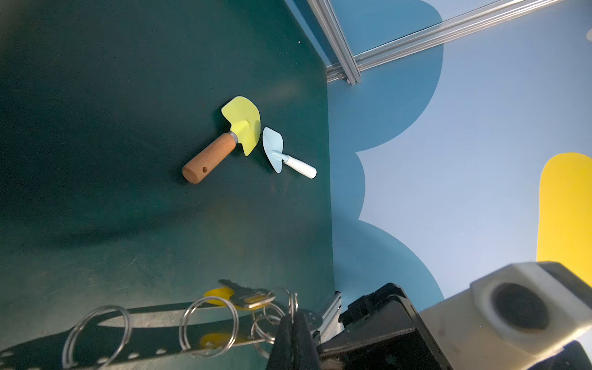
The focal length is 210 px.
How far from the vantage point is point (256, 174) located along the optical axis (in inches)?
13.76

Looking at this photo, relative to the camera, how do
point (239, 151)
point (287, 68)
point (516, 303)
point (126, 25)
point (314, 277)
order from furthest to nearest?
point (314, 277)
point (287, 68)
point (239, 151)
point (126, 25)
point (516, 303)

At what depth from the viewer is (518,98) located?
19.65 inches

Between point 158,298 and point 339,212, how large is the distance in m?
0.590

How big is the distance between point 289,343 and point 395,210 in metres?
0.647

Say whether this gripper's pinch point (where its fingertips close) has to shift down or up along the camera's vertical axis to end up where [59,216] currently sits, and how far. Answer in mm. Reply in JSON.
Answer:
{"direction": "up", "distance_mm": 43}

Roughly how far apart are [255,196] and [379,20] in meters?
0.535

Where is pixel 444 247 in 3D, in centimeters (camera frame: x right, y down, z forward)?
(43.1, 11.0, 58.0)

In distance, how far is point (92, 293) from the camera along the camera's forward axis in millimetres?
168

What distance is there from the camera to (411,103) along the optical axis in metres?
0.604

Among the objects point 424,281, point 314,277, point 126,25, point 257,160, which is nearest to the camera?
point 126,25

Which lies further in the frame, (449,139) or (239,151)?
(449,139)

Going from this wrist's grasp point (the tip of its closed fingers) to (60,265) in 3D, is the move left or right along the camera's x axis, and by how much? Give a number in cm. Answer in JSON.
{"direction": "left", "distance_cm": 17.0}

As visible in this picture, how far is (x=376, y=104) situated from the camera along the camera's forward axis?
25.50 inches

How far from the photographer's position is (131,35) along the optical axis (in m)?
0.195

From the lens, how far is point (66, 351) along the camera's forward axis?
0.154m

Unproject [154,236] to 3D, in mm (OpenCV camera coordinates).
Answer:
(-139, 30, 209)

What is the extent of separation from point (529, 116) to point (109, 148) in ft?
2.631

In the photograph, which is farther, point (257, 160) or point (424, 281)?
point (424, 281)

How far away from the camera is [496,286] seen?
11.4cm

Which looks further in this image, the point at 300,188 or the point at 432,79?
the point at 432,79

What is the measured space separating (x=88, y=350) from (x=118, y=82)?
0.212 metres

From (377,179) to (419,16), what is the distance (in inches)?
15.54

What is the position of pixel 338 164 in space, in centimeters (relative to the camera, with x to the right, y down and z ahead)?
(16.1, -12.8, 70.9)

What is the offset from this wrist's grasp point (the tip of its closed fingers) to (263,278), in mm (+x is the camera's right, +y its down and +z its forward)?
(-48, 70, 268)

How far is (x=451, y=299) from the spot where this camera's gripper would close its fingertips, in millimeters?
123

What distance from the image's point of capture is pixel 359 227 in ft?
2.253
